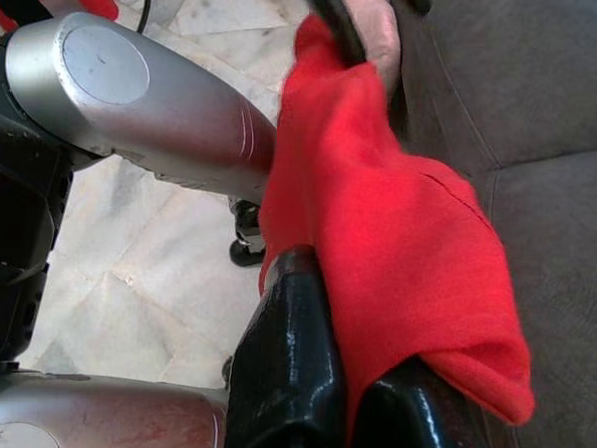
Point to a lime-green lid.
No lime-green lid in view, so I can't say.

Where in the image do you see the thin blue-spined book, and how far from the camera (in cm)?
There isn't a thin blue-spined book in this view.

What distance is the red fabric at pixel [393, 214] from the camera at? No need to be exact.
8 cm

